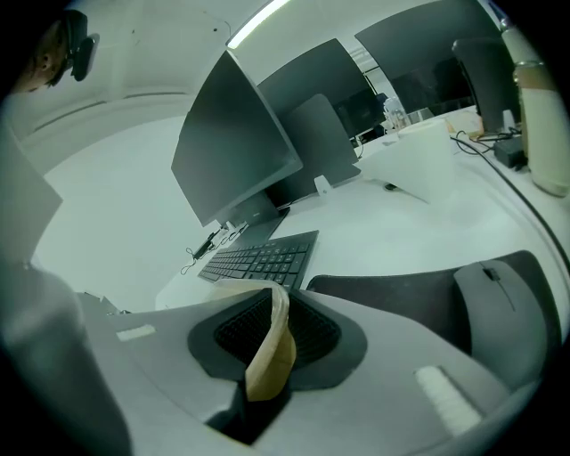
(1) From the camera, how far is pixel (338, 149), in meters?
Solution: 0.307 m
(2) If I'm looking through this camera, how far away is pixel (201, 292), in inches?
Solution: 12.4 in
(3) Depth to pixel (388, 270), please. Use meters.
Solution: 0.117 m
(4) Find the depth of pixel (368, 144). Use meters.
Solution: 0.623 m
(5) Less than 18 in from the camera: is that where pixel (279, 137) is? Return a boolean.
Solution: true
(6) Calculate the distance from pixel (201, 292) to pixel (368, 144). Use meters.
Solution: 1.002 m
